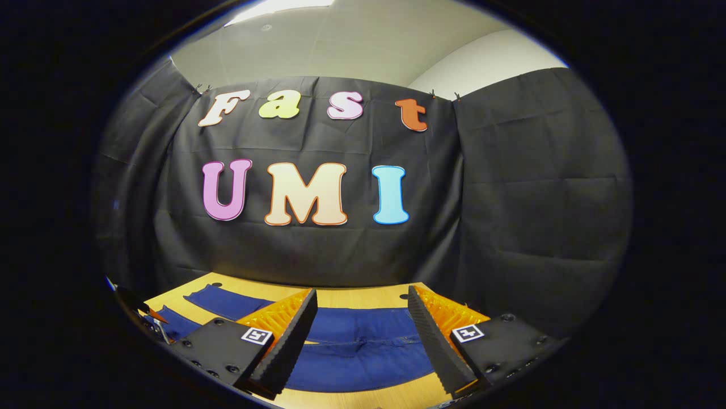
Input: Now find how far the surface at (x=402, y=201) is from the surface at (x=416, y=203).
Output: ~64 mm
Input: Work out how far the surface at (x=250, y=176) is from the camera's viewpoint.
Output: ~597 mm
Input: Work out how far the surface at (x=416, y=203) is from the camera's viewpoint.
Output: ~766 mm
